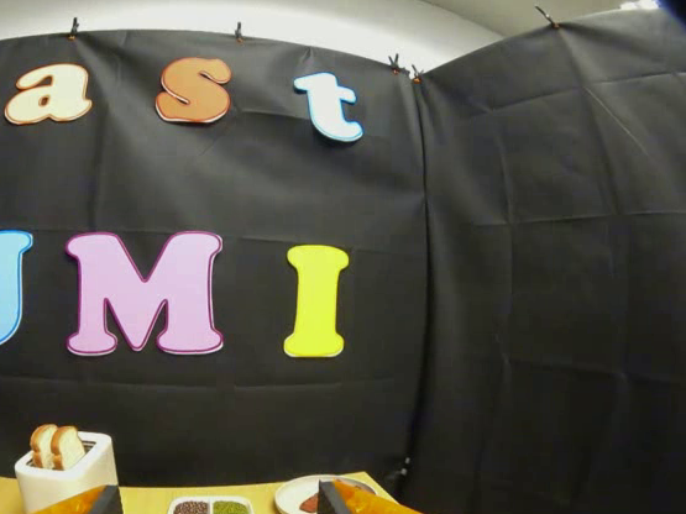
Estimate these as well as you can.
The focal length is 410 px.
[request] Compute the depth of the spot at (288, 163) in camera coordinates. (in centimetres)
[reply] Roughly 106.9 cm.
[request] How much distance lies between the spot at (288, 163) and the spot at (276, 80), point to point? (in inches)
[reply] Roughly 14.0 in.
